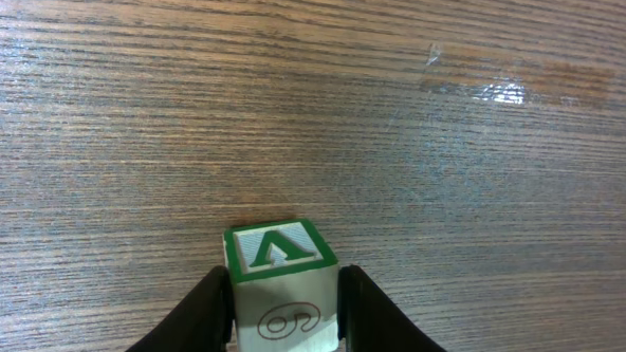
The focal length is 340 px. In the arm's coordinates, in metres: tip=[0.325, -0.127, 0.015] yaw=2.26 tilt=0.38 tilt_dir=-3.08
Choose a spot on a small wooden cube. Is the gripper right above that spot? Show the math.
Small wooden cube: at (278, 256)
Going straight down, the gripper lands at: (285, 283)
Gap right in the picture ≈ -0.001 m
Gap up in the picture ≈ 0.008 m
Picture right, in the arm's axes = (cos(yaw), sin(yaw)) = (cos(2.26), sin(2.26)) = (-0.636, 0.772)
Picture up, in the arm's axes = (-sin(yaw), cos(yaw)) = (-0.772, -0.636)
Move = gap right * picture right + gap up * picture up = -0.001 * (-0.636, 0.772) + 0.008 * (-0.772, -0.636) = (-0.006, -0.006) m
Target = tip + move = (0.325, -0.127) + (-0.006, -0.006) = (0.319, -0.133) m
Length of the move = sqrt((-0.006)^2 + (-0.006)^2) = 0.008 m
Lined up (within 0.02 m)? 0.008 < 0.02, so yes
